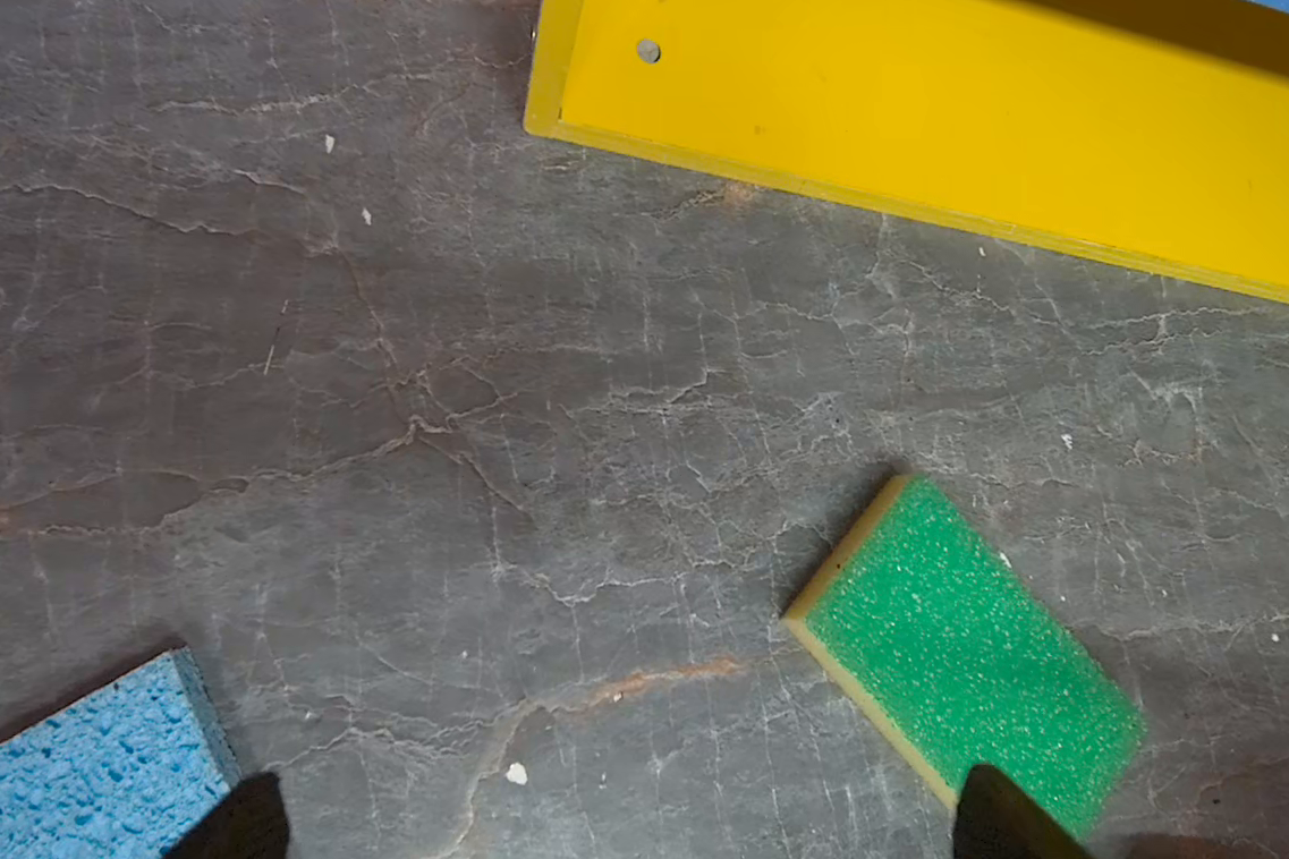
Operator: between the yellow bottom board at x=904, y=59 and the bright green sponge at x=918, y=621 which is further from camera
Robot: the yellow bottom board
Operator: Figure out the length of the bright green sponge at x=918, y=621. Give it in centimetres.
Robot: 12.1 cm
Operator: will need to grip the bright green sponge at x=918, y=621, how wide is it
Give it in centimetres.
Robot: 7.1 cm
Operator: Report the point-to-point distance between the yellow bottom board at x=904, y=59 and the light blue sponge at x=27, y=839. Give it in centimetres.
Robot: 38.3 cm
